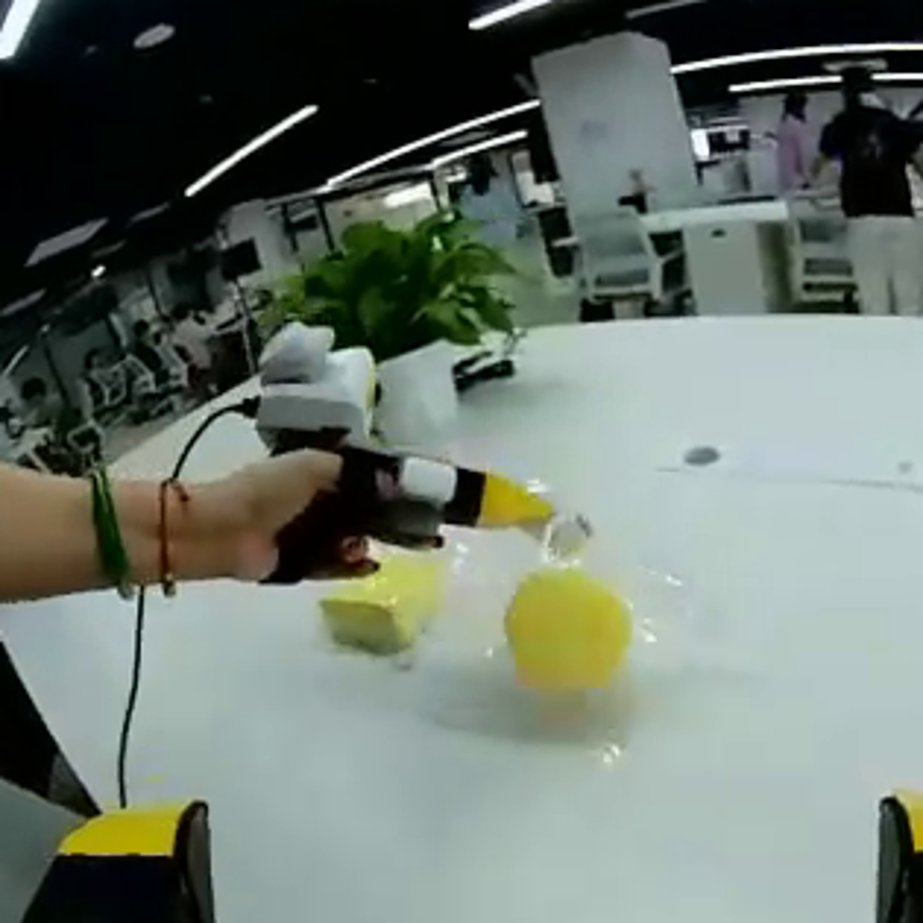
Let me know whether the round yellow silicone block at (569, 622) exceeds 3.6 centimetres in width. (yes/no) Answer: Yes.
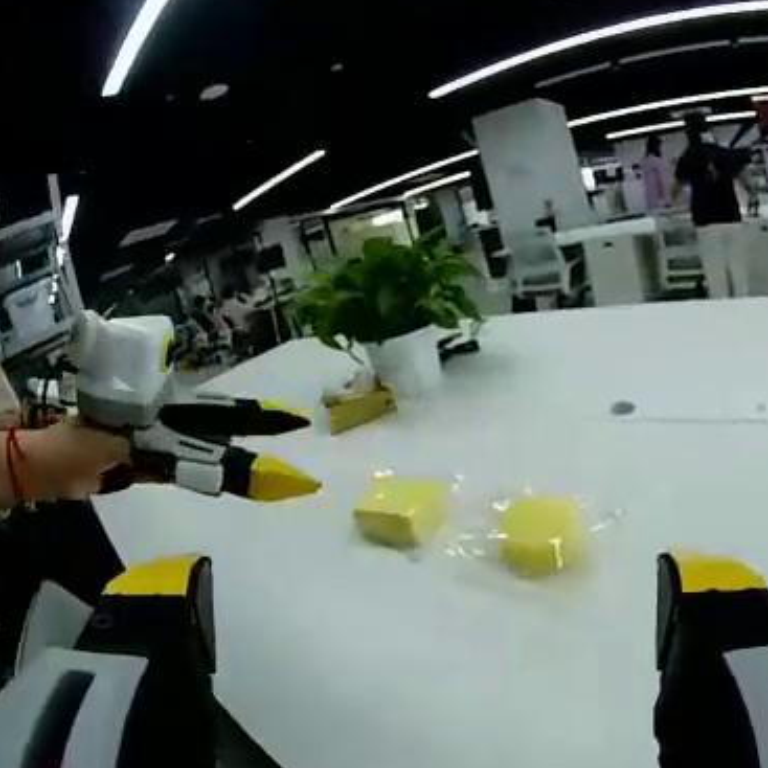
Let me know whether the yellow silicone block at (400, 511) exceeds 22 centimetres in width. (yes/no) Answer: No.
